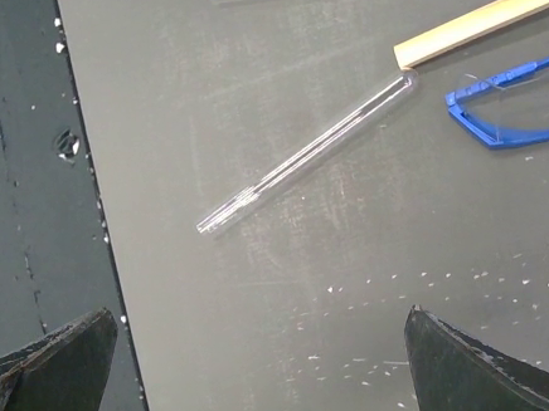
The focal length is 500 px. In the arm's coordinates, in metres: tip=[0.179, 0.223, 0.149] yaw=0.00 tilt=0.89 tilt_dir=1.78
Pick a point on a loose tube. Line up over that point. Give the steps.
Loose tube: pixel (310, 151)
Going straight down, the gripper lands at: (323, 289)
Gap right in the picture ~ -0.007 m
Gap up in the picture ~ 0.079 m
Picture right, in the arm's axes = (cos(yaw), sin(yaw)) = (cos(0.00), sin(0.00)) = (1.000, 0.000)
Picture up, in the arm's axes = (-sin(yaw), cos(yaw)) = (0.000, 1.000)
Move = gap right * picture right + gap up * picture up = -0.007 * (1.000, 0.000) + 0.079 * (0.000, 1.000) = (-0.007, 0.079) m
New position = tip + move = (0.179, 0.223) + (-0.007, 0.079) = (0.172, 0.302) m
Length of the move = sqrt((-0.007)**2 + 0.079**2) = 0.079 m
Lined up before moving (within 0.02 m)? 0.079 >= 0.02, so no
